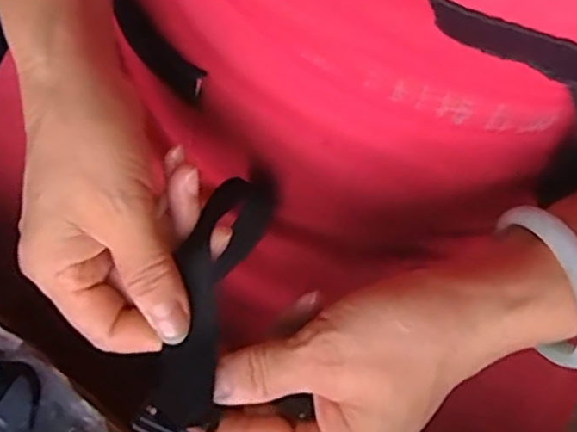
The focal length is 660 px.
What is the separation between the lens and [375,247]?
387 millimetres

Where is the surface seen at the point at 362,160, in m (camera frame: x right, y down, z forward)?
(0.037, -0.029, 0.332)

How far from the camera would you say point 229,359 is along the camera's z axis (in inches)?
11.06

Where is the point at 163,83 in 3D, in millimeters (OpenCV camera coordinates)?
(-67, -70, 342)

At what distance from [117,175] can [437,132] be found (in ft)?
0.49

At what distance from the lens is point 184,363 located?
0.28 m

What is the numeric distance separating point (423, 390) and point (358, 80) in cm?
13.2

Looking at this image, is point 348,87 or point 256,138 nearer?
point 348,87

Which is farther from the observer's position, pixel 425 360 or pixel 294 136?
pixel 294 136

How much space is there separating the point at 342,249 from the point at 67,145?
193mm

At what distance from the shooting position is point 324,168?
348mm

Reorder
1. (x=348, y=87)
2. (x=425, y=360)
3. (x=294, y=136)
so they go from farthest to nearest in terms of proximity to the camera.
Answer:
1. (x=294, y=136)
2. (x=348, y=87)
3. (x=425, y=360)

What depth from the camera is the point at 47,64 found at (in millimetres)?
269

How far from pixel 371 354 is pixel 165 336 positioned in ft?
0.29

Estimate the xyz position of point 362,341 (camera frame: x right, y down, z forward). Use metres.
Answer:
(0.028, 0.046, 0.257)

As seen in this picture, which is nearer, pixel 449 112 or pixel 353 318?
pixel 353 318

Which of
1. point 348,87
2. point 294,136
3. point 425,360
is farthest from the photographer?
point 294,136

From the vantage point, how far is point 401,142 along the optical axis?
1.037 feet

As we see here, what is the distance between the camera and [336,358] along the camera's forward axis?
0.26m

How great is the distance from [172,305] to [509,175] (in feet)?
0.59

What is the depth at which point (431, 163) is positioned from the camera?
32.5 centimetres

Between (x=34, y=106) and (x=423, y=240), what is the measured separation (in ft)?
0.70

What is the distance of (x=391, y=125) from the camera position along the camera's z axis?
0.31 metres
